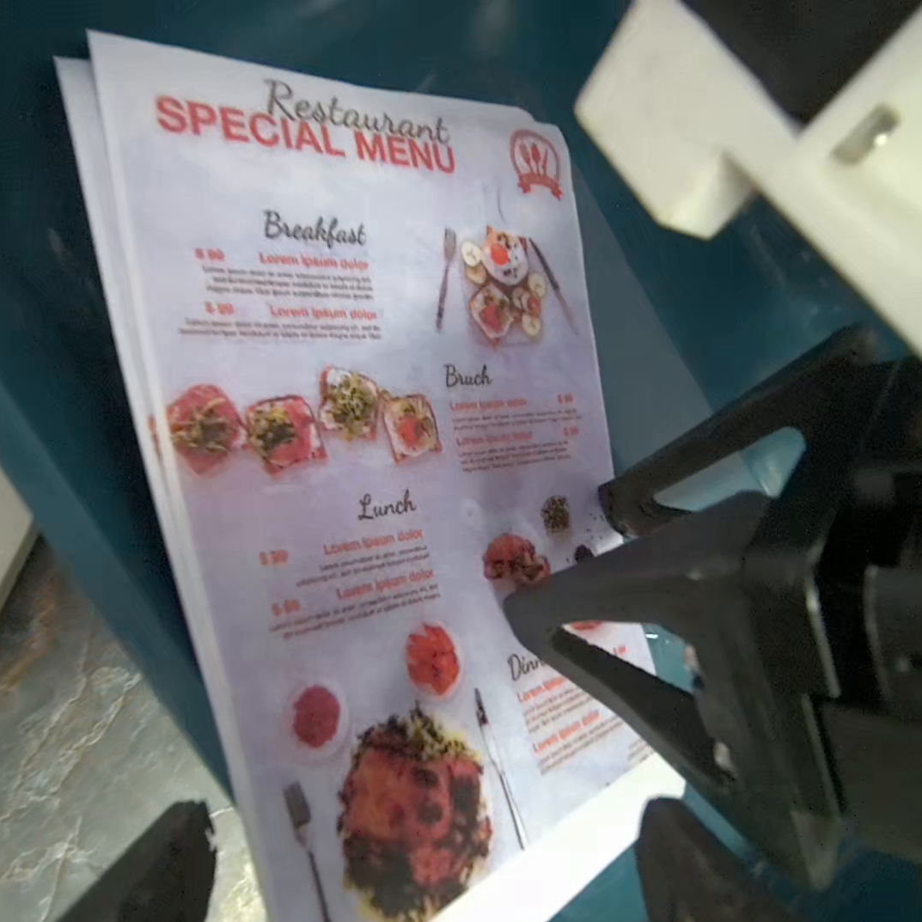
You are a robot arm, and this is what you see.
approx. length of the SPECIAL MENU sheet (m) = 0.208
